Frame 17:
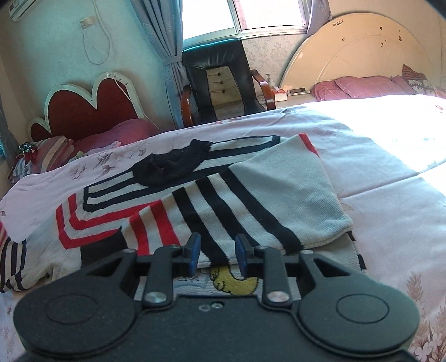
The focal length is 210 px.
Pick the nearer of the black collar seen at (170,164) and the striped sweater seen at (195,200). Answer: The striped sweater
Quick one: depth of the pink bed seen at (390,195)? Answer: 21.3 centimetres
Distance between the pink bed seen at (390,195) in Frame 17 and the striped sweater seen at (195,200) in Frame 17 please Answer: 27.8 centimetres
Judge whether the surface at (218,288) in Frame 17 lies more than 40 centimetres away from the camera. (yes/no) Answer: No
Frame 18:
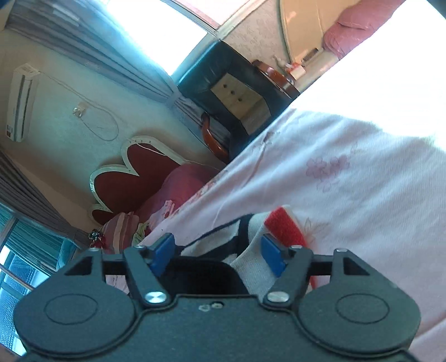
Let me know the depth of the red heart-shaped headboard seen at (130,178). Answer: 182.1 centimetres
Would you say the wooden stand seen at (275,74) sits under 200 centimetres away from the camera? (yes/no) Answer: Yes
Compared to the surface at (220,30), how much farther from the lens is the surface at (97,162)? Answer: 68.4 centimetres
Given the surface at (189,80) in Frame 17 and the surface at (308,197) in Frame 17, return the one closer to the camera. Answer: The surface at (308,197) in Frame 17
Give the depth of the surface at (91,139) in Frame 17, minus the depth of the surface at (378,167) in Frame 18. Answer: 144.9 centimetres
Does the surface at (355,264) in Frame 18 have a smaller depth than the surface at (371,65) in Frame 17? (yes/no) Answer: Yes
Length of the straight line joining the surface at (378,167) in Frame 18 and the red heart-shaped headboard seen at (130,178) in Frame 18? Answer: 194.2 centimetres
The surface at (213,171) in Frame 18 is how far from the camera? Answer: 176.3 centimetres
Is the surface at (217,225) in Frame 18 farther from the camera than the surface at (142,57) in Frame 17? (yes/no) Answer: No
